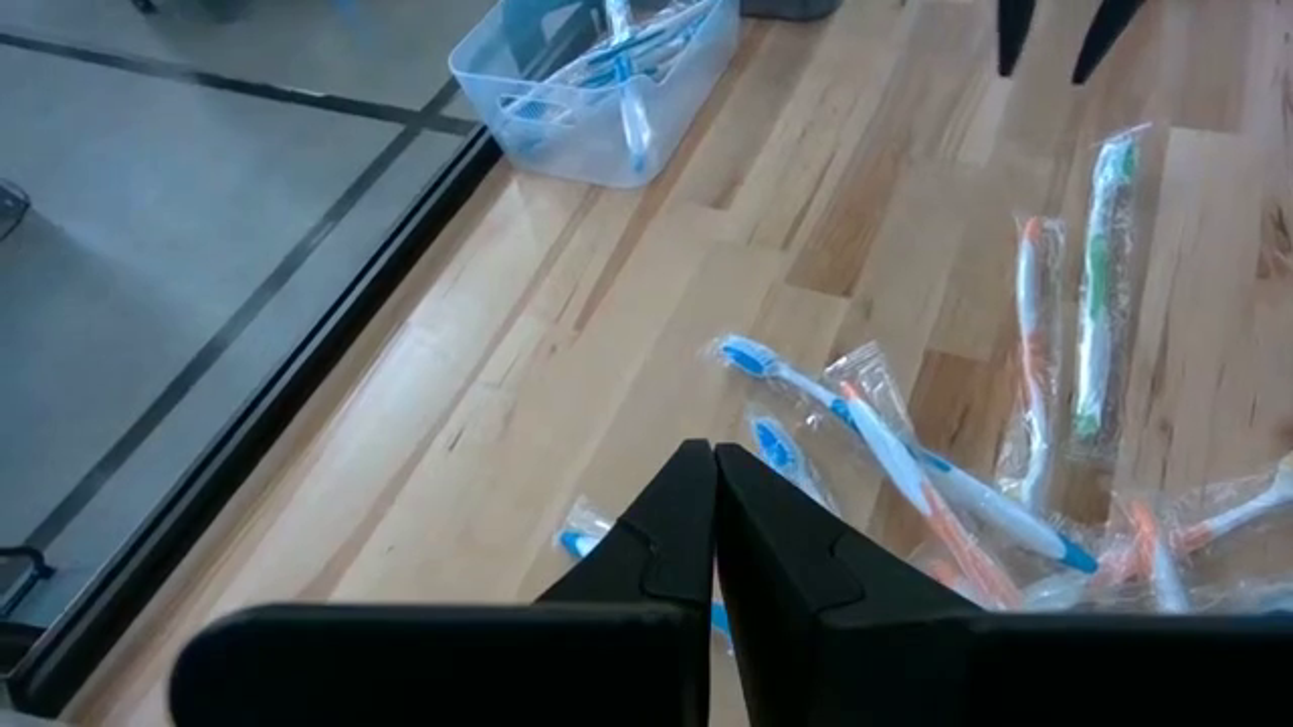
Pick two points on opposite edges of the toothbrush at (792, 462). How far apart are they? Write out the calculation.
Real size: about 5.4 cm
Opposite edges: (751, 422), (836, 506)
Size in the image = sqrt((836 - 751)^2 + (506 - 422)^2) = 120 px
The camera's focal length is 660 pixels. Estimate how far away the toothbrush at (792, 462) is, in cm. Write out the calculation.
Depth = focal length * real size / size in the image = 660 * 5.4 / 120 = 29.7 cm
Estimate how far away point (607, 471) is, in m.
0.326
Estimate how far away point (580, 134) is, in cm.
41.1
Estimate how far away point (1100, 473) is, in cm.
27.8
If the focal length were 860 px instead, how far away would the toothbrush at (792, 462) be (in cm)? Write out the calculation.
Depth = focal length * real size / size in the image = 860 * 5.4 / 120 = 38.7 cm
